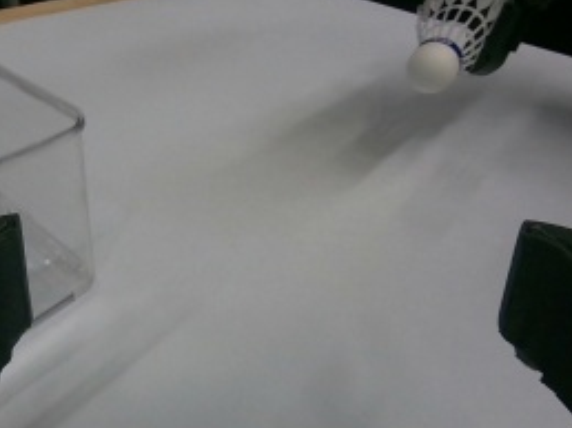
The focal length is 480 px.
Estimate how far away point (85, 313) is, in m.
0.195
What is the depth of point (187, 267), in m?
0.220
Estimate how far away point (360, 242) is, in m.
0.246
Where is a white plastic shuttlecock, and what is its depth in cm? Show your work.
Location: (460, 12)
Edge pixels: (424, 2), (484, 36)
Span in pixels = √((484 - 424)² + (36 - 2)²) = 69 px
Actual span ≈ 3.9 cm
Distance from the camera = focal length × actual span / span in pixels = 480 × 3.9 / 69 = 27.1 cm
